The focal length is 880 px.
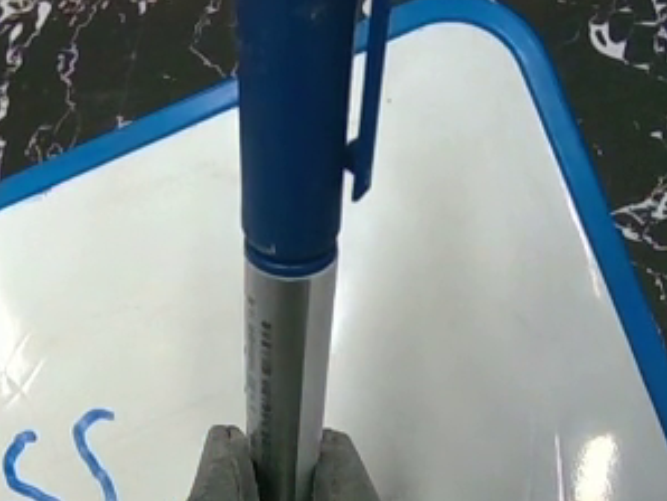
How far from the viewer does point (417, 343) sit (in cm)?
16.9

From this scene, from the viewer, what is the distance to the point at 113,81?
1.495ft

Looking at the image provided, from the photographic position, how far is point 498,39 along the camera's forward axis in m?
0.18

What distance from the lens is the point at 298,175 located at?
0.09 m

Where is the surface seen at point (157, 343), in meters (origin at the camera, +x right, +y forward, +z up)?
(-0.035, 0.173, -0.019)

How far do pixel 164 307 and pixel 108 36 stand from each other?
0.34 metres

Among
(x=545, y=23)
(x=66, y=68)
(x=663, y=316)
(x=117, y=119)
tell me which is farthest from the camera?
(x=66, y=68)

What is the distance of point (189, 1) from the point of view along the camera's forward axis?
48.1 cm

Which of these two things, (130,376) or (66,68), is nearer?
(130,376)

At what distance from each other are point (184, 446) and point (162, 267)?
3.6 cm

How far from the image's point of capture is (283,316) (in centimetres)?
9.8

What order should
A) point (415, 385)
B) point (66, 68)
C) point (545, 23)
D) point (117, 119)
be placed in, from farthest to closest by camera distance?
point (66, 68) → point (117, 119) → point (545, 23) → point (415, 385)

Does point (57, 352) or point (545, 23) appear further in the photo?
point (545, 23)

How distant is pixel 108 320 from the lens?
6.89 inches

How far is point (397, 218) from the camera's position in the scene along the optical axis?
175 mm

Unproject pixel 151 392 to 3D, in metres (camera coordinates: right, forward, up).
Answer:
(-0.037, 0.173, -0.028)

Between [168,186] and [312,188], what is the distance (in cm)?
9.6

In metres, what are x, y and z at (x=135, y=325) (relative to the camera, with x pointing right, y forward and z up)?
(-0.040, 0.174, -0.015)

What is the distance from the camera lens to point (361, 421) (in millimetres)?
168

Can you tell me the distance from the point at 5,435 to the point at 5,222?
45 millimetres

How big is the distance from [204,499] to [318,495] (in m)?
0.02

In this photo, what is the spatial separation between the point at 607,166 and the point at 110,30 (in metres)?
0.28

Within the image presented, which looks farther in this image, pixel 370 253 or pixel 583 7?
pixel 583 7
